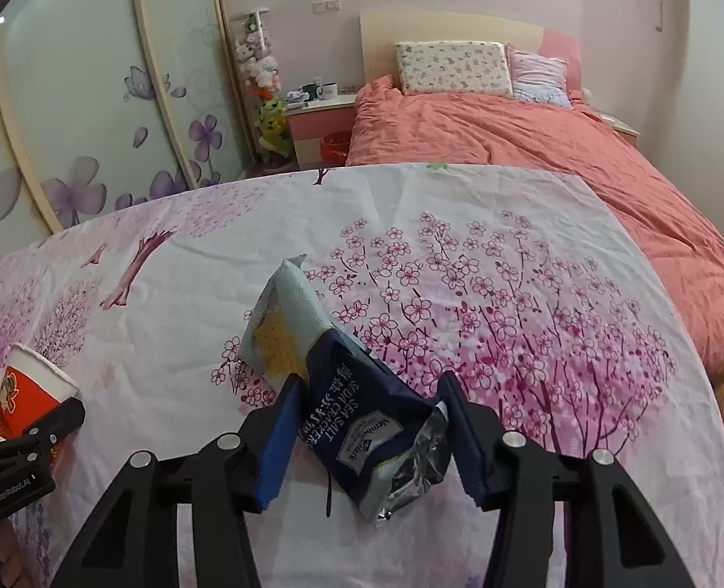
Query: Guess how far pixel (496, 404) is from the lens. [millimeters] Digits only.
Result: 120
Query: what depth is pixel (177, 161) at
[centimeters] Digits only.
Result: 123.5
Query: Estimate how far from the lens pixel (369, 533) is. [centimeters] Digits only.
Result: 9.1
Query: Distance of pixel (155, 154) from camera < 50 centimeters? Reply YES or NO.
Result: NO
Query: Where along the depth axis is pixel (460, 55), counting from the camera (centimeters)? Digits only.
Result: 130.5
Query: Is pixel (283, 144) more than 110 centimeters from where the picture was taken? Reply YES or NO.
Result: YES
